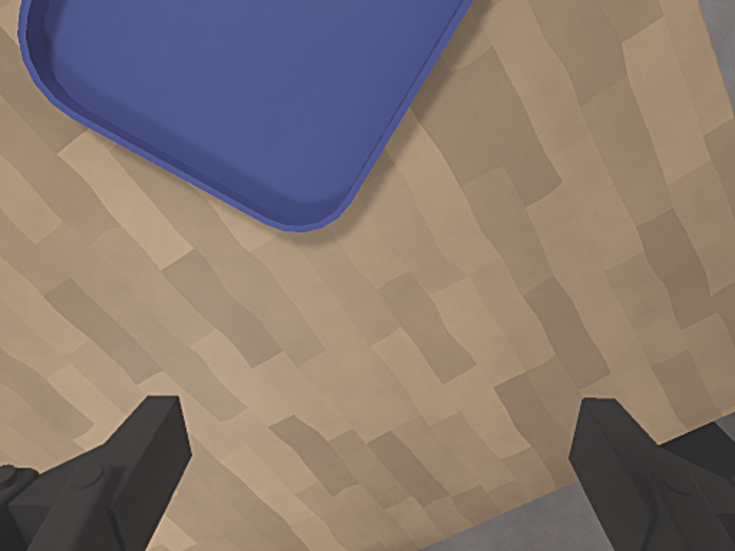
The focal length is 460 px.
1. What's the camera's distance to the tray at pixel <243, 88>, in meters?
It's about 0.243 meters away.
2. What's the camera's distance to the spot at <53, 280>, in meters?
It's about 0.290 meters away.
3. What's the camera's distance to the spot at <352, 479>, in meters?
It's about 0.362 meters away.
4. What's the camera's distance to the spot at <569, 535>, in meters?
It's about 1.576 meters away.
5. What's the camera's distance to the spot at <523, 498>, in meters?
It's about 0.372 meters away.
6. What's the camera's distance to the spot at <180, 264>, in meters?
It's about 0.287 meters away.
